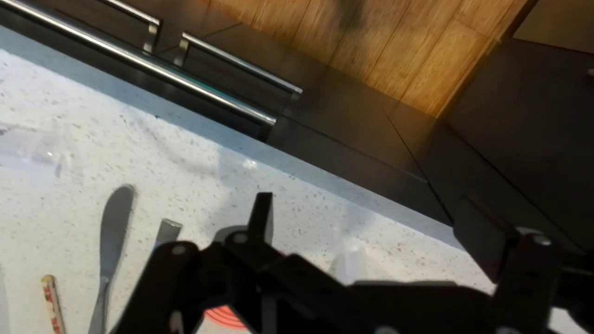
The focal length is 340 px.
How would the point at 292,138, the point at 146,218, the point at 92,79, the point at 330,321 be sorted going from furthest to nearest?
the point at 292,138 > the point at 146,218 > the point at 92,79 > the point at 330,321

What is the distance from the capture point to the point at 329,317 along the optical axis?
0.241ft

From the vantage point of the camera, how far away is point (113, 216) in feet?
0.937

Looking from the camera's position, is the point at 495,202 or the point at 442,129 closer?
the point at 495,202

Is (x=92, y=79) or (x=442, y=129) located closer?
(x=92, y=79)

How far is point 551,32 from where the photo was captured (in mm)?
858

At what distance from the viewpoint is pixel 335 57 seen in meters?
1.107

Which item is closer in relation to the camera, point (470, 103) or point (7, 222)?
point (7, 222)

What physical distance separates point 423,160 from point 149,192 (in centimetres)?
46.4

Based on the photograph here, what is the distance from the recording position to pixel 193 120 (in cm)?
26.5

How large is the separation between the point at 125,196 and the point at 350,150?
273 millimetres

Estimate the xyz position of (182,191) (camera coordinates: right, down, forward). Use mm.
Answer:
(-95, 19, 277)

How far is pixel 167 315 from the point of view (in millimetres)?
81

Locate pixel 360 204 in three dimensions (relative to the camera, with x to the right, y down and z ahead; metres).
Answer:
(0.051, 0.030, 0.281)

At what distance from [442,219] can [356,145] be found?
154 millimetres

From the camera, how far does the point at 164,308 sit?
8.3cm

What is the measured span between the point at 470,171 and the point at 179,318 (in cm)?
72.3

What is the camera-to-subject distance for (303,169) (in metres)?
0.282

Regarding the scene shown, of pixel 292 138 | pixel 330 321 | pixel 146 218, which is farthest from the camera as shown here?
pixel 292 138

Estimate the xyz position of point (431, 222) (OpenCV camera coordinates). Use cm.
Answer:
(12.1, 5.0, 31.0)

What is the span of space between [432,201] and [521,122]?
1.733 feet

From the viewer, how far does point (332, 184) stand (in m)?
0.283

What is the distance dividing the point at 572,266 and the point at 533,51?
98.9 cm
